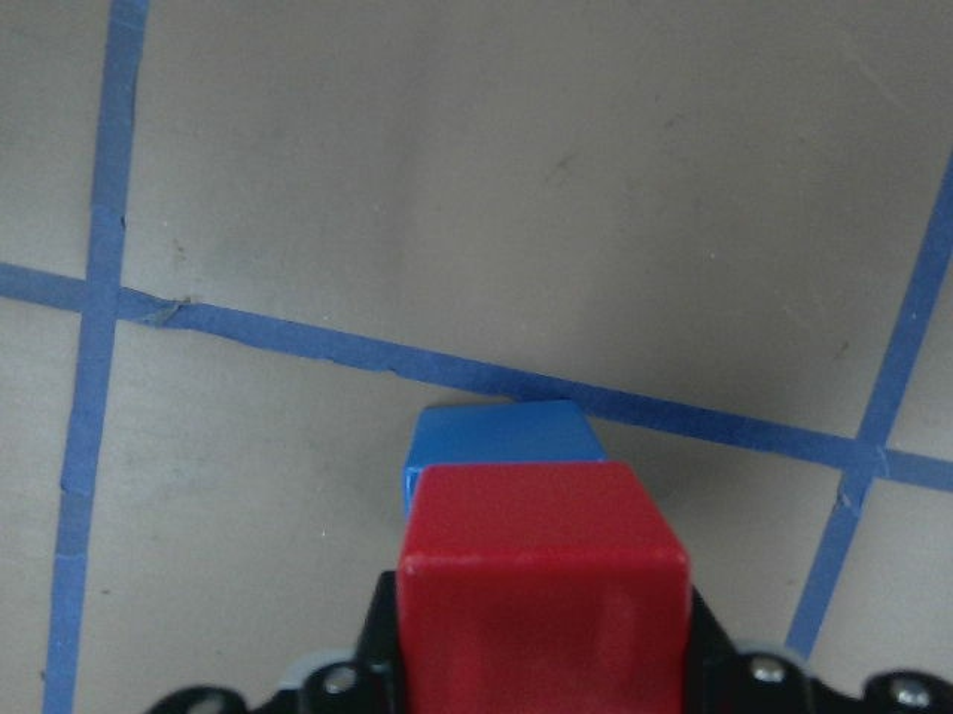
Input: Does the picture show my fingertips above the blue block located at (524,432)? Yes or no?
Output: No
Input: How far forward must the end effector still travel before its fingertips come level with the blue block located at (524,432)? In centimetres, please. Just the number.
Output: 2.8
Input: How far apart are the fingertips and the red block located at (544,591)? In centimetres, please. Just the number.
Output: 4.6
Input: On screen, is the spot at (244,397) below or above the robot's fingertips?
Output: Above
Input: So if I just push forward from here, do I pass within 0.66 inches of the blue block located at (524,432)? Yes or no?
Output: No
